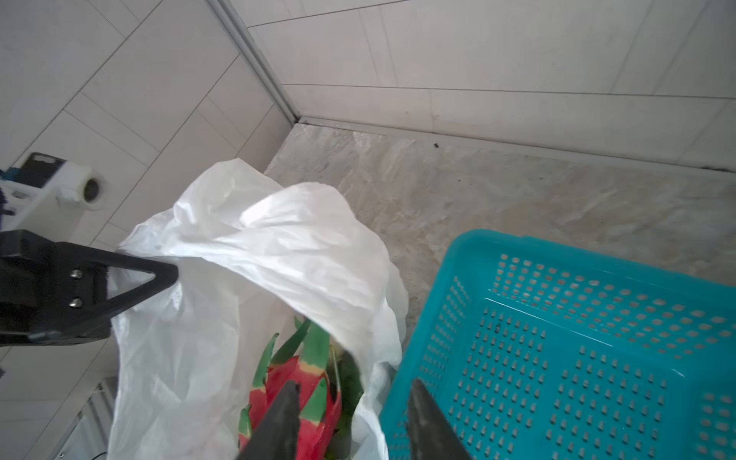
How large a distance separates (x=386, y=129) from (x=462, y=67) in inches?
7.94

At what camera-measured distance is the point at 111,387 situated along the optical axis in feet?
1.805

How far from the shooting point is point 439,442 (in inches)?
2.56

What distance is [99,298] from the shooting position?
0.212m

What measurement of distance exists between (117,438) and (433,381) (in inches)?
11.68

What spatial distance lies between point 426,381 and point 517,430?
110 mm

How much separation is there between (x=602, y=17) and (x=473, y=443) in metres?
0.435

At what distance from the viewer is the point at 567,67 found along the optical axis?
0.998 ft

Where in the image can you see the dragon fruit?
[279, 374]

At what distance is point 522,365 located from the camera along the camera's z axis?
0.300 metres

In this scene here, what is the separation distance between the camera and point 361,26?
1.351 ft

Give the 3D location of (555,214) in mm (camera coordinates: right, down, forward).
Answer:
(277, -39, 358)

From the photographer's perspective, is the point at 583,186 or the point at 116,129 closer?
the point at 583,186

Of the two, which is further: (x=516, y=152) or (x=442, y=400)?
(x=516, y=152)

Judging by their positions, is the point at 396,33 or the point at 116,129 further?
the point at 116,129

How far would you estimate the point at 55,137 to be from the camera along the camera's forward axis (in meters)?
0.424

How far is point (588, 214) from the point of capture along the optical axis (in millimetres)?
342

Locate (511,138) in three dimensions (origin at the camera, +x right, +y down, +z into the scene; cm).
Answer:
(25.1, -16.0, 41.6)
